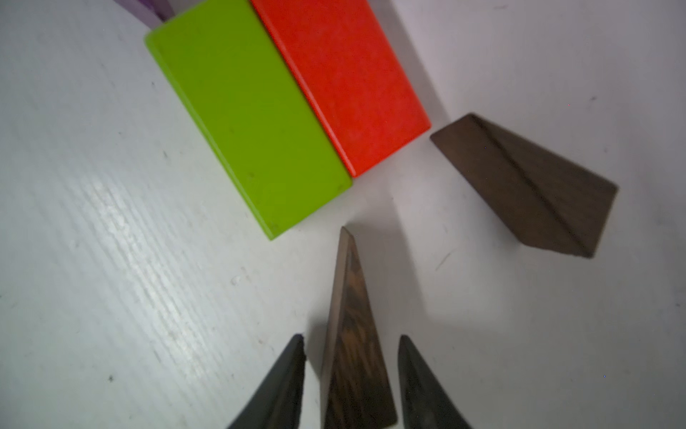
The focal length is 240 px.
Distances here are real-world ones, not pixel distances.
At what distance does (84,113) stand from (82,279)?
0.057m

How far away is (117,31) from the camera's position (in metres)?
0.088

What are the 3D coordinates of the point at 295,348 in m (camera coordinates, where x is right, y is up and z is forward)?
(-0.018, -0.045, 0.085)

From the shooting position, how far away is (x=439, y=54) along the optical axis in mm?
103

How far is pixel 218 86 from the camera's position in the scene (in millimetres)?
66

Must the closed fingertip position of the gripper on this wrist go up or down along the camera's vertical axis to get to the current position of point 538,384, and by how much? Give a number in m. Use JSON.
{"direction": "down", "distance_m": 0.027}

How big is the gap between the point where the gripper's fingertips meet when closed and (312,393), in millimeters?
27

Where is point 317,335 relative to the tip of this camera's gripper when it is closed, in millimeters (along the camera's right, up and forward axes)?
(-13, 2, 7)

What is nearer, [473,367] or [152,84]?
[152,84]

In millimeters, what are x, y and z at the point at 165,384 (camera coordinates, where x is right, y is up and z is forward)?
(-72, -64, 96)

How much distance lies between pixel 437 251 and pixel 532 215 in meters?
0.037

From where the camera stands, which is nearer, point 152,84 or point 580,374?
point 152,84

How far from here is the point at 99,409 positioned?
0.306 feet

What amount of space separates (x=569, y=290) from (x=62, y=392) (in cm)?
21.9

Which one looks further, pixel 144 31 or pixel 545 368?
pixel 545 368

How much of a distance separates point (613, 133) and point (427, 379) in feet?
0.456

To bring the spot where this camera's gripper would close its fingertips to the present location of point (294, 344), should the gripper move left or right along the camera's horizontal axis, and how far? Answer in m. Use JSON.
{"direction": "left", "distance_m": 0.019}

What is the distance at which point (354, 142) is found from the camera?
0.233 feet

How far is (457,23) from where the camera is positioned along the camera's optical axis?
10.3cm

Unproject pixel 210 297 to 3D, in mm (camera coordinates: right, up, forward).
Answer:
(-54, -32, 96)

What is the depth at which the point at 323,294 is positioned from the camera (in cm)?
10.2

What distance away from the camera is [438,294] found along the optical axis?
0.108 meters

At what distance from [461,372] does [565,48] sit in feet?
0.480

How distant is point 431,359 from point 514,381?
0.044 meters

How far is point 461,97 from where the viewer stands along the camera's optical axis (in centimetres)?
10.5
